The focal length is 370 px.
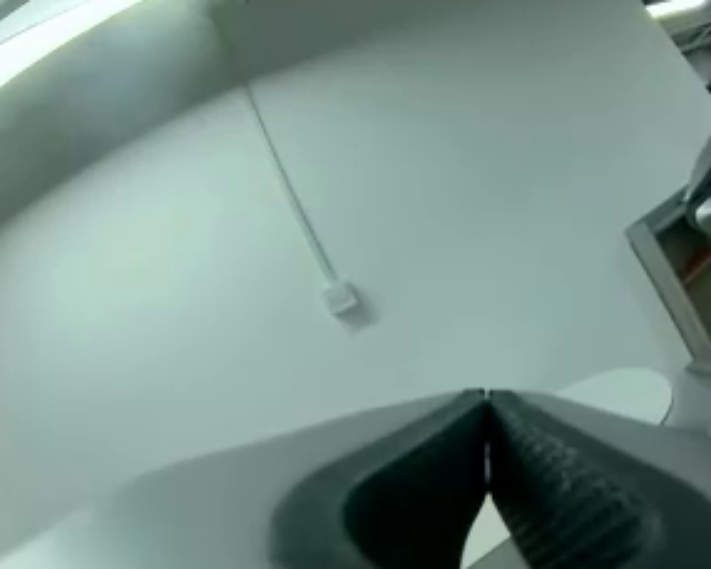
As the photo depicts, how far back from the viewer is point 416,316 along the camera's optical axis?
1161 mm

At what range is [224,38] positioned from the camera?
1.305 metres

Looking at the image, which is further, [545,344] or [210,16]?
[210,16]

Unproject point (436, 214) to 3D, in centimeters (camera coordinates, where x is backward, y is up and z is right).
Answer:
(-118.0, 22.2, 25.3)

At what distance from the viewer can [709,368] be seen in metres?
0.929

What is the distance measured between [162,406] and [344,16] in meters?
1.492

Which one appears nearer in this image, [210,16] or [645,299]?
[645,299]

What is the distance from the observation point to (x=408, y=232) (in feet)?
3.882

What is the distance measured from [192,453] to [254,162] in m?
0.919

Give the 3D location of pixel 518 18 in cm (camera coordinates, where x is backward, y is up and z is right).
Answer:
(-121.9, 112.3, 62.0)

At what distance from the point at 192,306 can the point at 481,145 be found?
1.077m

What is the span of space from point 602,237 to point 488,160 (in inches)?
19.99

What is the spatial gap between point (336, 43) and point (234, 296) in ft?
3.145

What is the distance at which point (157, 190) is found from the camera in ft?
4.150

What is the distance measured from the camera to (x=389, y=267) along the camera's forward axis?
1.181 meters

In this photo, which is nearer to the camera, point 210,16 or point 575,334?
point 575,334

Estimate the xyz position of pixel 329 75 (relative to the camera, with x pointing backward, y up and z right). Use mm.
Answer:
(-1255, 733, -130)

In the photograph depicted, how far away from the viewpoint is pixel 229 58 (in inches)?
50.87

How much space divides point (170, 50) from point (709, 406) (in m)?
2.518

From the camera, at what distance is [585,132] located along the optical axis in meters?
1.155

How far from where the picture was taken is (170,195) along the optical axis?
4.132 ft
